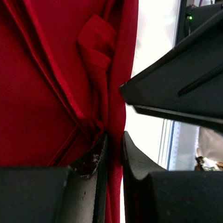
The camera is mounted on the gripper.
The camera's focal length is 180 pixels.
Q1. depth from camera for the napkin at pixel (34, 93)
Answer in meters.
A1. 0.107

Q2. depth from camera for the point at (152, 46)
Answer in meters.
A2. 0.238

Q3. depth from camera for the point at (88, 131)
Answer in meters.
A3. 0.141

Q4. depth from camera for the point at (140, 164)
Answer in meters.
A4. 0.083

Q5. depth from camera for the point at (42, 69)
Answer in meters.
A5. 0.107

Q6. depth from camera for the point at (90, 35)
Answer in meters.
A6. 0.132

